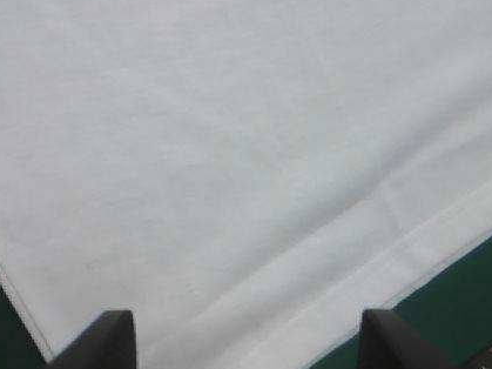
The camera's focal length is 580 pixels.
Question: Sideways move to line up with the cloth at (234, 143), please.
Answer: 0.6 centimeters left

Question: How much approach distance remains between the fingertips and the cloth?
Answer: approx. 14.1 centimeters

